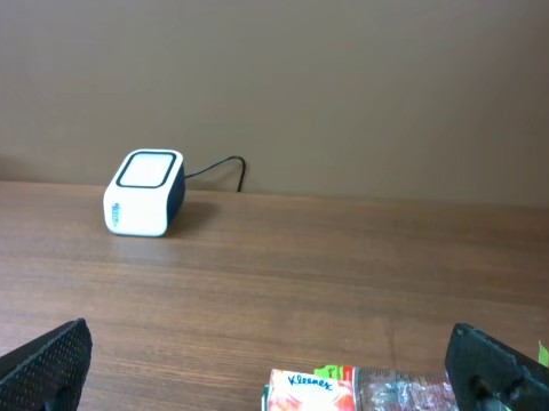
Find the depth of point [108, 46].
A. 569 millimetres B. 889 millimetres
A.
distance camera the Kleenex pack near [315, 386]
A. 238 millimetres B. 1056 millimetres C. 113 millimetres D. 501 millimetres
A.
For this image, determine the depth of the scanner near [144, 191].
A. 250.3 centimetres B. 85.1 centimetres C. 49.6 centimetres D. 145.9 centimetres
C.
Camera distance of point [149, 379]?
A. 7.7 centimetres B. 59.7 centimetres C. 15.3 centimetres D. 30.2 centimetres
D.
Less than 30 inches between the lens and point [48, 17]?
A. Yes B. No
A.
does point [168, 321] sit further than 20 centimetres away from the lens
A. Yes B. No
A.
